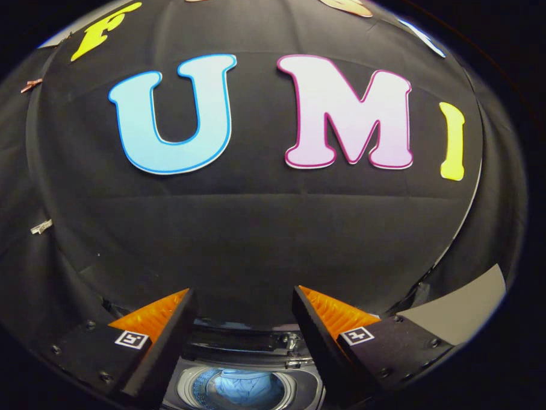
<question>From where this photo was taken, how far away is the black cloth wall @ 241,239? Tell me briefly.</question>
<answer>Along the camera's viewing axis, the black cloth wall @ 241,239 is 49.4 centimeters out.</answer>
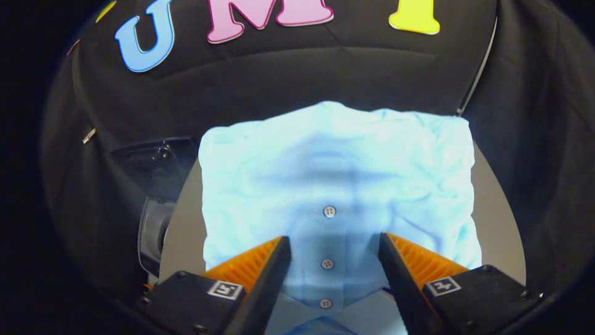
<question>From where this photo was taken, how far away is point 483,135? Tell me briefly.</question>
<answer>Along the camera's viewing axis, point 483,135 is 49.4 centimeters out.</answer>
